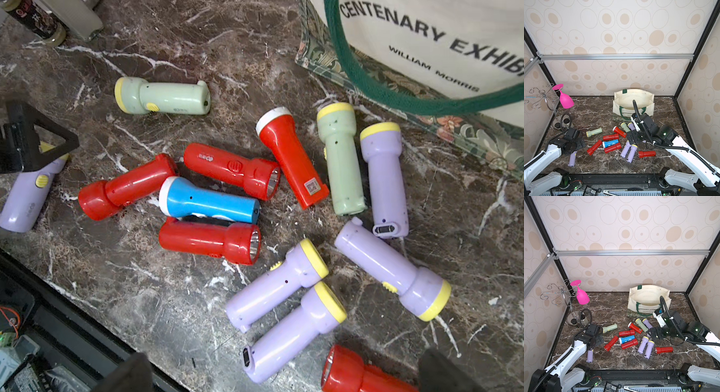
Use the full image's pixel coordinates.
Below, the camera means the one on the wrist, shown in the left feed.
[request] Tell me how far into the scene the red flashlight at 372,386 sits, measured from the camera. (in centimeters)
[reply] Around 26.8 centimeters
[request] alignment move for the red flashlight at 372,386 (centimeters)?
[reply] Right 8.5 centimeters / down 17.6 centimeters
